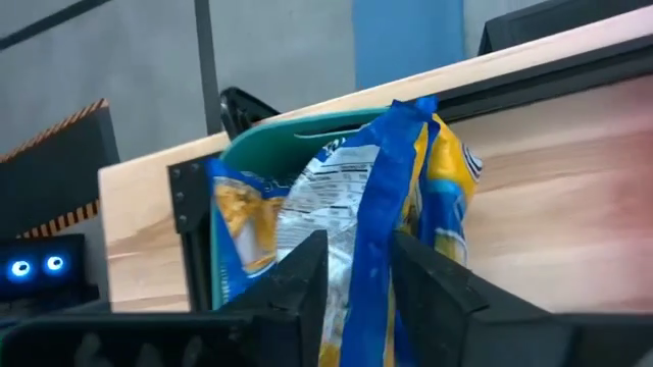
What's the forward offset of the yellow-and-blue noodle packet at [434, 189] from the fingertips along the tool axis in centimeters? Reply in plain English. Roughly 3.2 centimeters.
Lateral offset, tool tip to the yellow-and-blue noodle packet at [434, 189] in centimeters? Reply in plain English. 3.3 centimeters right.
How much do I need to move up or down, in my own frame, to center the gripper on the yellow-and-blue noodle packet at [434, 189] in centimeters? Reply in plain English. Moving 0.8 centimeters up aligns it.
